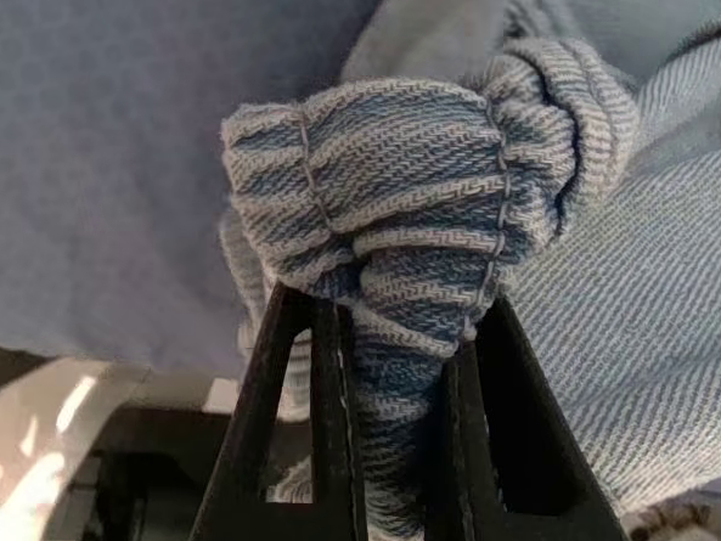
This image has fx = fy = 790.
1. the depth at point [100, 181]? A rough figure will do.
Roughly 23 cm
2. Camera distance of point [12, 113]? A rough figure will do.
Roughly 21 cm
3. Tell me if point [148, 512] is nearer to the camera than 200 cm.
Yes
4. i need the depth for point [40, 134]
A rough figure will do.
Roughly 21 cm
